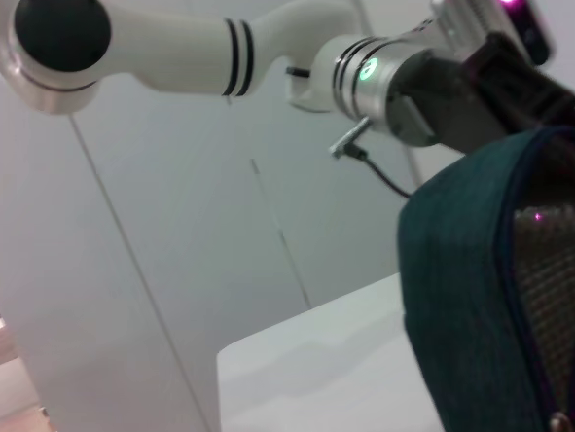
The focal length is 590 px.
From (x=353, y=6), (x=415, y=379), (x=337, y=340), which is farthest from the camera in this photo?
(x=353, y=6)

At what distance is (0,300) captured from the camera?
146.5cm

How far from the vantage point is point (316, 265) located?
1.52 m

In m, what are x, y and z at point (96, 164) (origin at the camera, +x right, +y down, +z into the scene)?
(-0.470, -0.126, 1.463)

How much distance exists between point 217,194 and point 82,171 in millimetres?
333

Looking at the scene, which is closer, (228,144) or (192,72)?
(192,72)

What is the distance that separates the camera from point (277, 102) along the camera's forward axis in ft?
4.84

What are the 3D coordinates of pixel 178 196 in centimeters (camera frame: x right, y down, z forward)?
(-27.4, -5.0, 148.4)

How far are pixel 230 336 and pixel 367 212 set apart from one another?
0.48 meters

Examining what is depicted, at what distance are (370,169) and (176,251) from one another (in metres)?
0.54

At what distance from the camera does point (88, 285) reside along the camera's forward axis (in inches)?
58.47

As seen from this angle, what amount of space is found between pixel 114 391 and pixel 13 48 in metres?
1.28

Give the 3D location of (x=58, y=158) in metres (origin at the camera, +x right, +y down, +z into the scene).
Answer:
(-0.558, -0.141, 1.454)

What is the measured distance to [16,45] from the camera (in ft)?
1.28

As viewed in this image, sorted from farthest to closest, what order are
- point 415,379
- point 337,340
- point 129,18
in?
point 337,340
point 415,379
point 129,18

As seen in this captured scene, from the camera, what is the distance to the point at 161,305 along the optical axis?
150.5cm

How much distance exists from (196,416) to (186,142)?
2.330ft

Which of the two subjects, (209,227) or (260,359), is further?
(209,227)

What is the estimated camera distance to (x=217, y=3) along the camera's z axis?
144.6 cm

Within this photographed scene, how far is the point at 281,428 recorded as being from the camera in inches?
18.89

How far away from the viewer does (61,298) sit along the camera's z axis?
4.859 feet

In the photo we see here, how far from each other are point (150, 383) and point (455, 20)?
134.0 centimetres
